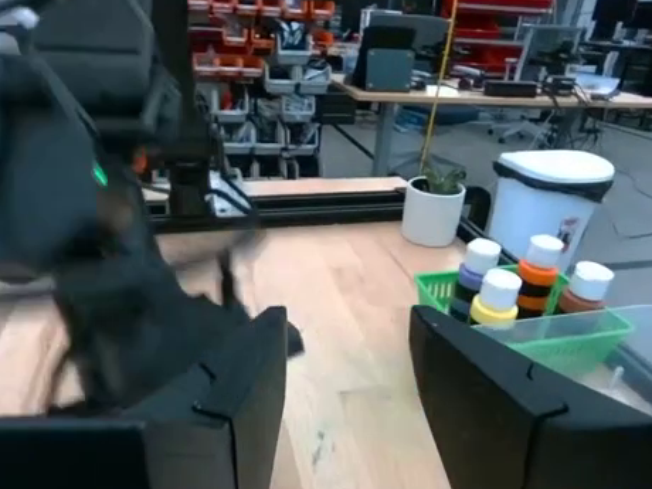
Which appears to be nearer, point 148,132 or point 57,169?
point 57,169

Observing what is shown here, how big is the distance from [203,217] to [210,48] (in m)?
1.69

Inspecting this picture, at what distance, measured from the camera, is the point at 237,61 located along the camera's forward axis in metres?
2.04

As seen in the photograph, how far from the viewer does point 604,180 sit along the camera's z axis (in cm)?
179.1

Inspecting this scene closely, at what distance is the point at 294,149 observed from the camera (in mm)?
2238

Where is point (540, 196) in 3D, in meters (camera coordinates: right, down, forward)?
(0.827, -0.187, 1.802)

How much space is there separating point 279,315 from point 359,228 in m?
0.55

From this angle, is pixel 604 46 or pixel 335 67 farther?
pixel 604 46

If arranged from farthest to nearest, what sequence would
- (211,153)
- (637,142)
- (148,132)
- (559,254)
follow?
1. (637,142)
2. (211,153)
3. (559,254)
4. (148,132)

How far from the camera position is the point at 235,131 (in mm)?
2143

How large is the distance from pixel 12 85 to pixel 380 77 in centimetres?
215.8

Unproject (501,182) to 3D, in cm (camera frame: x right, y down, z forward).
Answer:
(72.8, -26.1, 194.4)

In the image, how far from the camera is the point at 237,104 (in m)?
2.10

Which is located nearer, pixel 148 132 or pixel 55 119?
pixel 55 119

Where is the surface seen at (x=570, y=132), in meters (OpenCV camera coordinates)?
(1.463, -0.672, 2.802)

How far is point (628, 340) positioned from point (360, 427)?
0.780 ft

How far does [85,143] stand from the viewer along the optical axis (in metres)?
0.15

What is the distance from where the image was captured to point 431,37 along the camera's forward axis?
7.793ft

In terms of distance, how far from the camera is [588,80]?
2.77 m

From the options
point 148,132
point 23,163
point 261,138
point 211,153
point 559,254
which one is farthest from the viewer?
point 261,138

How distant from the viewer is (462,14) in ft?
14.85

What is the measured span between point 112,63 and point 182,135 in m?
0.33

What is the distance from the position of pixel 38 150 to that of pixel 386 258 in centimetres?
46.1
